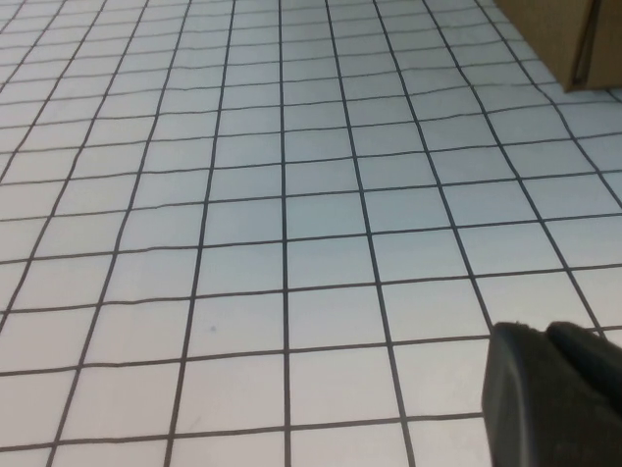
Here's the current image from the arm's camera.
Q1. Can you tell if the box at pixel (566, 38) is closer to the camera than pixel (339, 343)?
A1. no

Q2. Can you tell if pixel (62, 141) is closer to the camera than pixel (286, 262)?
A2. no

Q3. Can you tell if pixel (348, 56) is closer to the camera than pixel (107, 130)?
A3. no

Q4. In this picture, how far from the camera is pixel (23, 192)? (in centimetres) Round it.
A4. It's roughly 40cm from the lens.

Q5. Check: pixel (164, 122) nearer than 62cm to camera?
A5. yes

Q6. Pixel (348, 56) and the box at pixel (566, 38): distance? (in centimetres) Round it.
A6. About 18cm apart.

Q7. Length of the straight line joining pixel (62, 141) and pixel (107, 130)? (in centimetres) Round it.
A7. I'd say 3cm.

